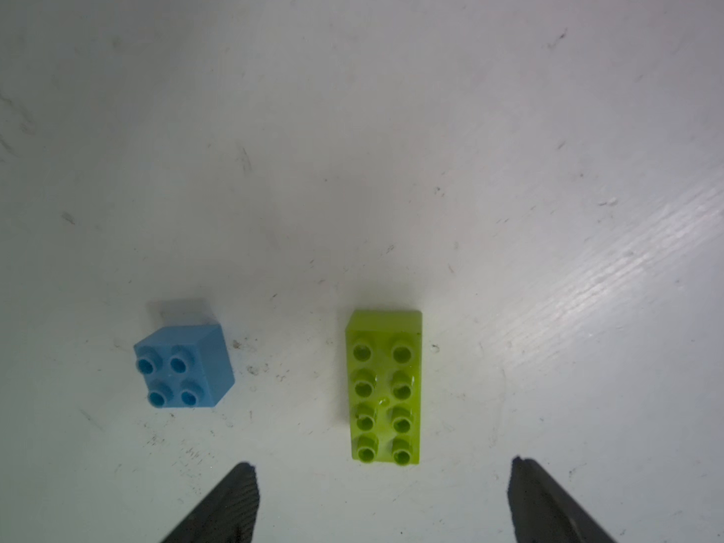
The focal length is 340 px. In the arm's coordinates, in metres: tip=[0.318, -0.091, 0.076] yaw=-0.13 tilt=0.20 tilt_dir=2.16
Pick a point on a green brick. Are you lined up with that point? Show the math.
Green brick: at (384, 335)
Spot straight below the gripper: (402, 386)
Error right in the image ≈ -0.008 m
Error up in the image ≈ 0.020 m
Image right, in the arm's axes = (cos(yaw), sin(yaw)) = (cos(-0.13), sin(-0.13)) = (0.992, -0.130)
Image up, in the arm's axes = (-sin(yaw), cos(yaw)) = (0.130, 0.992)
Move = error right × image right + error up × image up = -0.008 × (0.992, -0.130) + 0.020 × (0.130, 0.992) = (-0.005, 0.021) m
New position = tip + move = (0.318, -0.091) + (-0.005, 0.021) = (0.313, -0.070) m
Distance to move = √((-0.005)² + 0.021²) = 0.022 m
Lined up (within 0.02 m)? 0.022 ≥ 0.02, so no
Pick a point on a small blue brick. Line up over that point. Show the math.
Small blue brick: at (182, 364)
Spot straight below the gripper: (402, 386)
Error right in the image ≈ -0.099 m
Error up in the image ≈ 0.002 m
Image right, in the arm's axes = (cos(yaw), sin(yaw)) = (cos(-0.13), sin(-0.13)) = (0.992, -0.130)
Image up, in the arm's axes = (-sin(yaw), cos(yaw)) = (0.130, 0.992)
Move = error right × image right + error up × image up = -0.099 × (0.992, -0.130) + 0.002 × (0.130, 0.992) = (-0.098, 0.015) m
New position = tip + move = (0.318, -0.091) + (-0.098, 0.015) = (0.220, -0.076) m
Distance to move = √((-0.098)² + 0.015²) = 0.099 m
Lined up before the move (within 0.02 m)? 0.099 ≥ 0.02, so no
